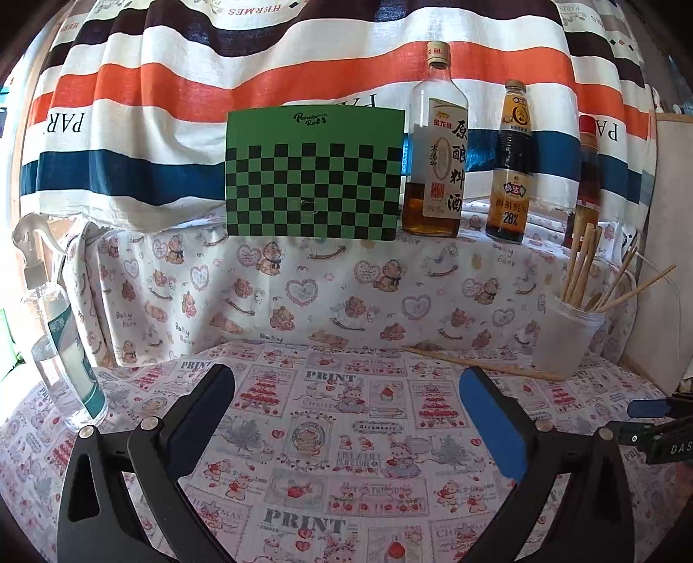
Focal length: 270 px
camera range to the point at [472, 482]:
15.0 centimetres
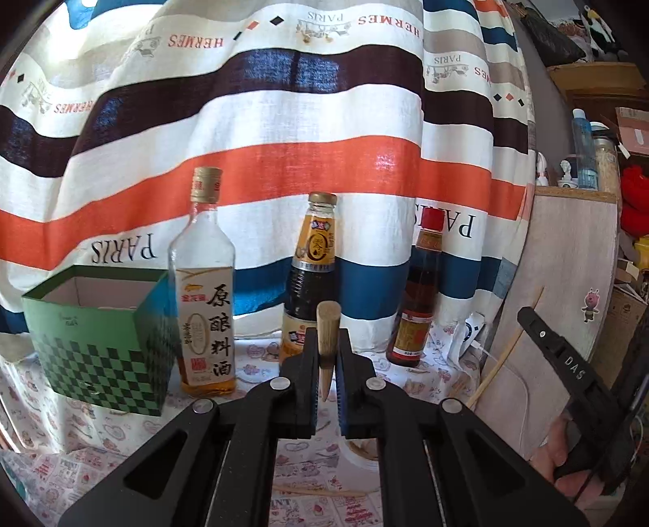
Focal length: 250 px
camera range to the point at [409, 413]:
6.0 centimetres
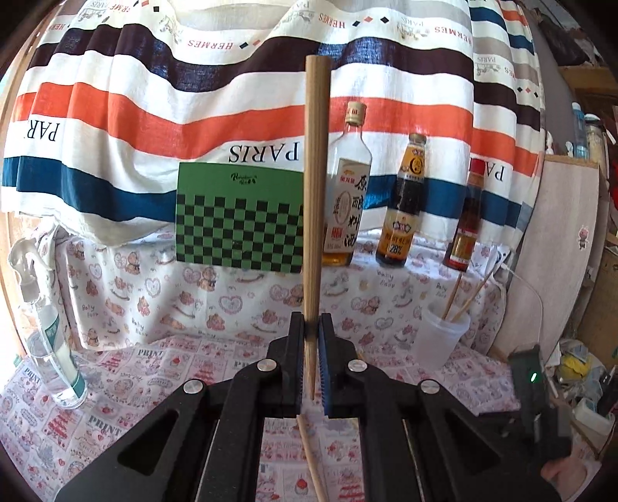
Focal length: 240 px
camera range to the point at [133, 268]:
29.8 centimetres
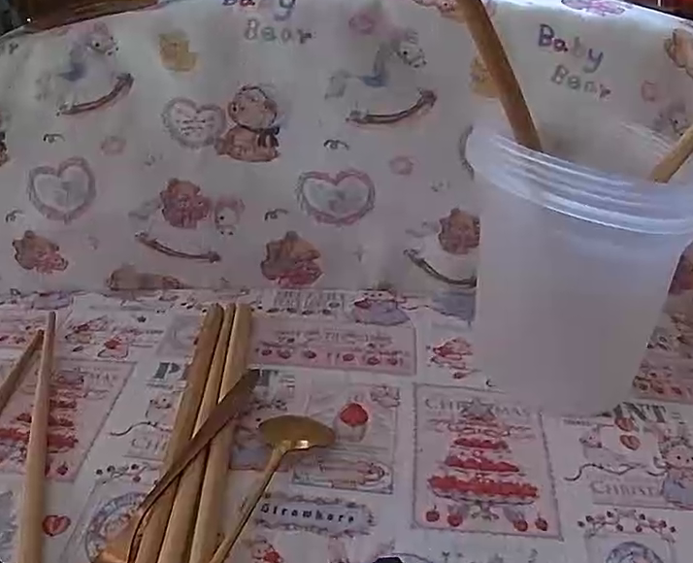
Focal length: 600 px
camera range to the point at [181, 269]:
29.5 centimetres
